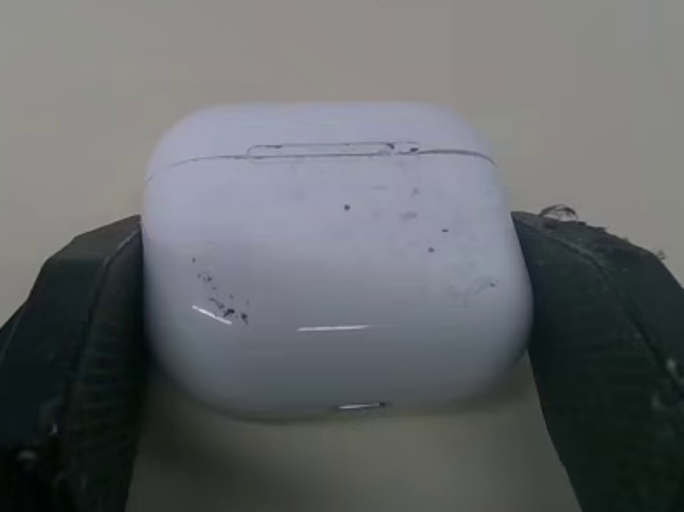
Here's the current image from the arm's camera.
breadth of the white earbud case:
4.7 cm
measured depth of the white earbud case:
8.1 cm
